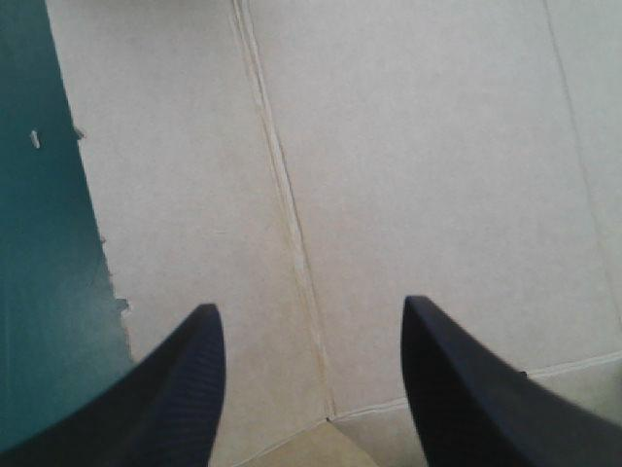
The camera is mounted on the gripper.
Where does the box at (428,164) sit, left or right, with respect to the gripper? right
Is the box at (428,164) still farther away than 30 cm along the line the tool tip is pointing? no
